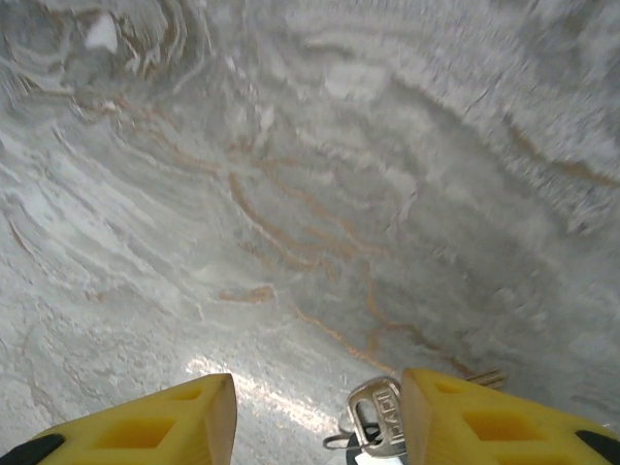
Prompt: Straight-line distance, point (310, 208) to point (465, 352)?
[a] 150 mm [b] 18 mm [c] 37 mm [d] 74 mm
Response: d

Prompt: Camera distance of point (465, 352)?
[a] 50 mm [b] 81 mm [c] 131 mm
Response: c

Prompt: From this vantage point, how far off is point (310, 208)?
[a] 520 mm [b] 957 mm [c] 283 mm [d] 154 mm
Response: d

